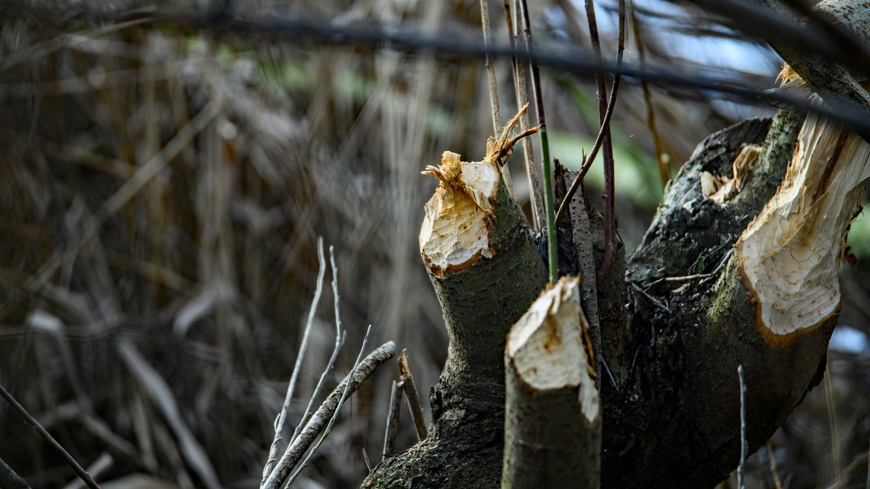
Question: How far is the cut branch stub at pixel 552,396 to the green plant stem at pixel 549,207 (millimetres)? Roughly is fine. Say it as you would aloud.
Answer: one hundred thirty-seven millimetres

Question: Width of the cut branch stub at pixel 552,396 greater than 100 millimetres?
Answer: no

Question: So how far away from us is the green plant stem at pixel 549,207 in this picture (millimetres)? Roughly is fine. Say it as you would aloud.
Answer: four hundred fifty-four millimetres

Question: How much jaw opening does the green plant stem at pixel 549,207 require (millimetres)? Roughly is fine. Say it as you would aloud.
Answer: six millimetres

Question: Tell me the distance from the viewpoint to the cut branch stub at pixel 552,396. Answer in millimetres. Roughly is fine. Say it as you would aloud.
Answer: three hundred ninety-eight millimetres

